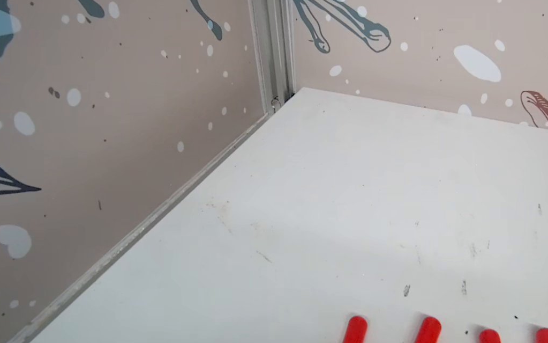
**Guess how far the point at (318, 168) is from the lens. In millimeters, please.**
It's roughly 351 millimeters from the lens.

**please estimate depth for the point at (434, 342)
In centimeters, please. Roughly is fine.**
It's about 19 centimeters away.

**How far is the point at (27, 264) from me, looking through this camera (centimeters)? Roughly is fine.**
Roughly 31 centimeters from the viewpoint.

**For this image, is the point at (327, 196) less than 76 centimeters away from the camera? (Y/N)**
Y

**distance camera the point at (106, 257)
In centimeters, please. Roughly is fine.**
The camera is 36 centimeters from the point at (106, 257).

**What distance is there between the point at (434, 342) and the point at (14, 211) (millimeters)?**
The distance is about 294 millimeters.

